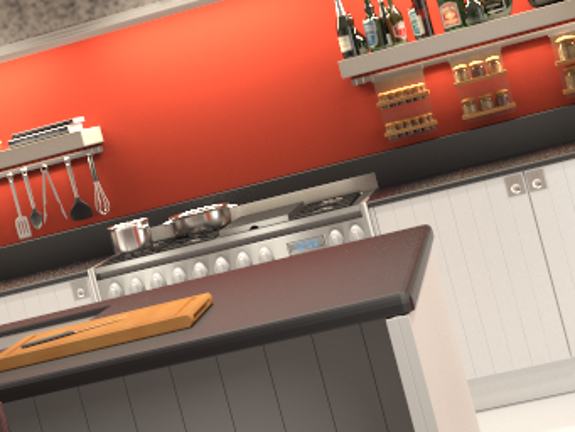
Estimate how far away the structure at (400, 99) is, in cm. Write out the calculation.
Endpoints: (395, 69), (412, 136)
Real size ≈ 33.1 cm
Size in the image = √((412 - 395)² + (136 - 69)²) = 69 px
Focal length ≈ 1500 px
Depth = focal length · real size / size in the image = 1500 · 33.1 / 69 = 719.6 cm
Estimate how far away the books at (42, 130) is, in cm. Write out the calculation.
Endpoints: (9, 142), (83, 122)
Real size ≈ 38.7 cm
Size in the image = √((83 - 9)² + (142 - 122)²) = 77 px
Depth = focal length · real size / size in the image = 1500 · 38.7 / 77 = 753.9 cm
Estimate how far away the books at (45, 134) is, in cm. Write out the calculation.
Endpoints: (6, 142), (83, 123)
Real size ≈ 39.9 cm
Size in the image = √((83 - 6)² + (142 - 123)²) = 79 px
Depth = focal length · real size / size in the image = 1500 · 39.9 / 79 = 757.6 cm
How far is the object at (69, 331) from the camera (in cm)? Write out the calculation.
Endpoints: (20, 345), (118, 317)
Real size ≈ 27.9 cm
Size in the image = √((118 - 20)² + (345 - 317)²) = 102 px
Depth = focal length · real size / size in the image = 1500 · 27.9 / 102 = 410.3 cm
